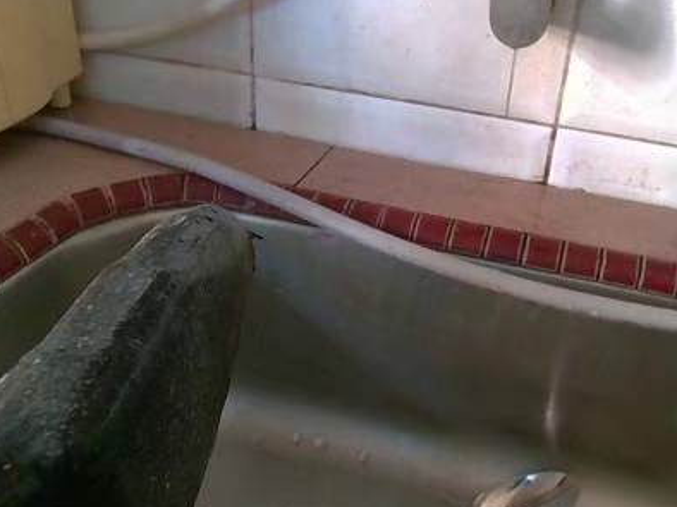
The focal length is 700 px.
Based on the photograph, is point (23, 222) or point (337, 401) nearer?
point (23, 222)

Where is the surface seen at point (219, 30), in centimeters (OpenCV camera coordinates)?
(-7.5, -14.2, 42.9)

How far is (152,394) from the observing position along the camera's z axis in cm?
6.9

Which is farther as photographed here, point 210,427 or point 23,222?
point 23,222

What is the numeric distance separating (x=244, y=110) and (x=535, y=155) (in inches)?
7.53

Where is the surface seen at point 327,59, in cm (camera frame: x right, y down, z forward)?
(-0.7, -12.1, 41.5)

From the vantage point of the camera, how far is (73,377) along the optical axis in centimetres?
6.5

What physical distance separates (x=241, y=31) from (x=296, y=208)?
0.135 metres

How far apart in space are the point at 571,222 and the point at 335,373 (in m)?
0.162

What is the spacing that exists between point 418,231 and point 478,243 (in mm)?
33

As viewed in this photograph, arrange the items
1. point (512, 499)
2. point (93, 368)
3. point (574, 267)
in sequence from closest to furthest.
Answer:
point (93, 368), point (574, 267), point (512, 499)

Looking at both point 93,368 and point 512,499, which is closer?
point 93,368

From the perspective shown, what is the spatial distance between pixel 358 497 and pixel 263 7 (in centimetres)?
29.7

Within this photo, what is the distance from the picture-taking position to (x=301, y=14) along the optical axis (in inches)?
16.00

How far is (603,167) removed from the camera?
39.1cm

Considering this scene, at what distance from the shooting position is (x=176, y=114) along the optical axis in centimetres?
46.9

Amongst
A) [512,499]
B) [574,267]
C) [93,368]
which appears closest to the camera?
[93,368]

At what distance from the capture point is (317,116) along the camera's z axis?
435 mm

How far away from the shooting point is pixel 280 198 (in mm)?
370

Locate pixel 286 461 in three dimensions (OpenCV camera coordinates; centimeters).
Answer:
(-3.0, 12.3, 41.7)

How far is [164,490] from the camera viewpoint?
72mm

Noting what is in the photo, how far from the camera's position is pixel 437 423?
1.326 ft

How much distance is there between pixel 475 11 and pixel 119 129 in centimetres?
23.6
